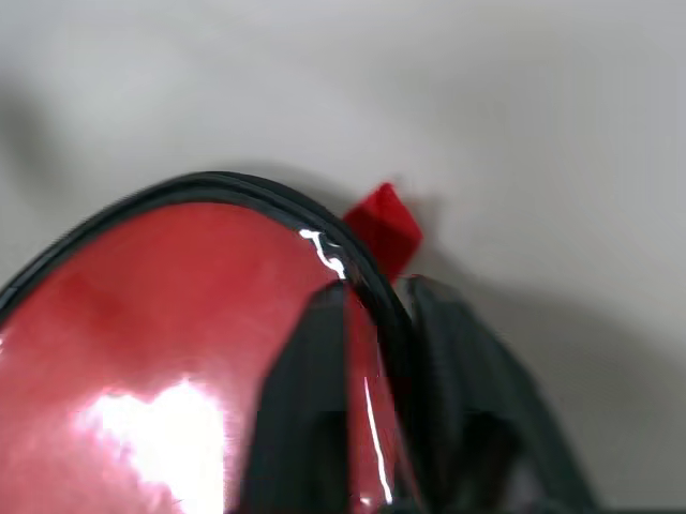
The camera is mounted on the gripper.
Query: From where the camera is, is the point at (182, 181) the more distant one compared to the point at (155, 356)?
Result: Yep.
Query: From where the camera is, is the point at (212, 369) the more distant one compared to the point at (65, 254)?
Result: Nope.
Query: Where along the depth axis is the point at (163, 313), counting from the camera? Round it.
Result: Maybe 13 cm.
Query: What's the distance between the point at (477, 240) and the point at (222, 198)? Round it.
Result: ~7 cm
Query: Can you measure the point at (182, 181) to the point at (163, 313)? Round it.
Result: The distance is about 5 cm.
Query: Tell me the distance from the viewpoint to the point at (222, 198). Round it.
Result: Roughly 13 cm.
Query: what depth is the point at (477, 240) at
Round it.
Result: Approximately 11 cm.
